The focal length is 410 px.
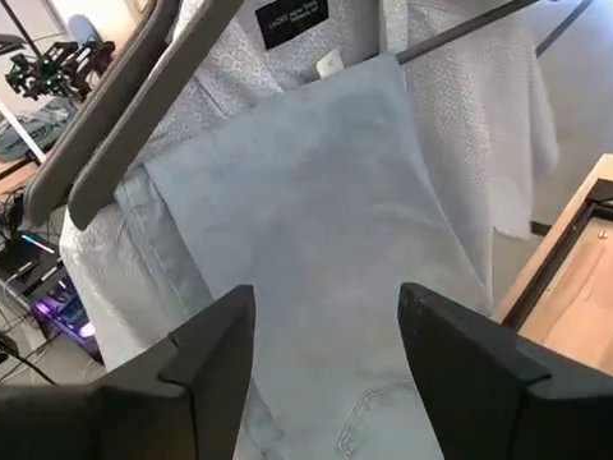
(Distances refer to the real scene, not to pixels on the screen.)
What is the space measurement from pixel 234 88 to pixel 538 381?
0.858 feet

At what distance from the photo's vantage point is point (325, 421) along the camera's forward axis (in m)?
0.396

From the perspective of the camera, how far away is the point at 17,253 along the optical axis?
6.404 ft

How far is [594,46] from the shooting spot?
2805 millimetres

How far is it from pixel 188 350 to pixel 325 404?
0.360 m

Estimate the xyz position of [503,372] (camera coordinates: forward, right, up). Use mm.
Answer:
(64, 30, -22)

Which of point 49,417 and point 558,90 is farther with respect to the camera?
point 558,90

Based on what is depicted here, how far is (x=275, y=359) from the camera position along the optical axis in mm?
339

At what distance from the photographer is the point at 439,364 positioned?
0.084 metres

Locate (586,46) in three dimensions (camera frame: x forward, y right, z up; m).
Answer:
(2.835, 1.894, 1.239)

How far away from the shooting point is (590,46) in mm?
2817

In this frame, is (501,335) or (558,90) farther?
(558,90)

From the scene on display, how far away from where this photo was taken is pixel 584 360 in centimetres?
55.2

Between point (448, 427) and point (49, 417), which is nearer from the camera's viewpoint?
point (49, 417)

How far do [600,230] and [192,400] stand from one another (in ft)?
2.679

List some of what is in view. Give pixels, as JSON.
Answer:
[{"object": "jeans", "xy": [328, 230]}]

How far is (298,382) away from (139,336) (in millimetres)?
158

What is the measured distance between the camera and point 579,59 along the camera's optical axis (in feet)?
9.010
